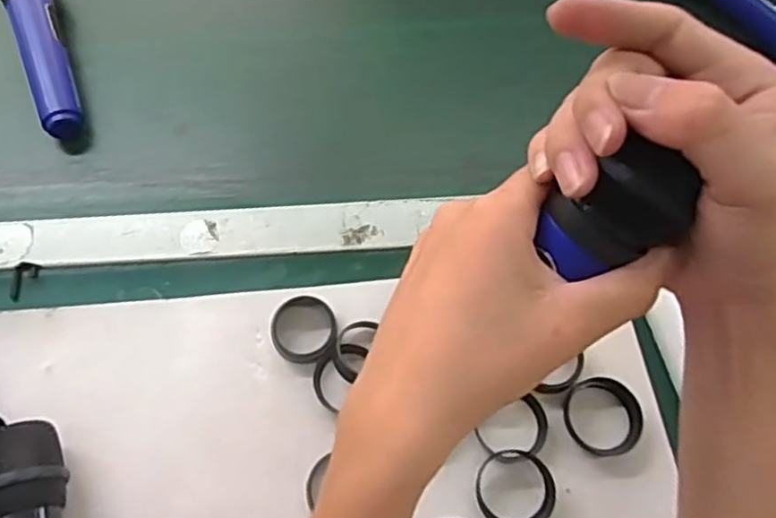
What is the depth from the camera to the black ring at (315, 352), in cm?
42.7
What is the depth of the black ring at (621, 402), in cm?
39.0
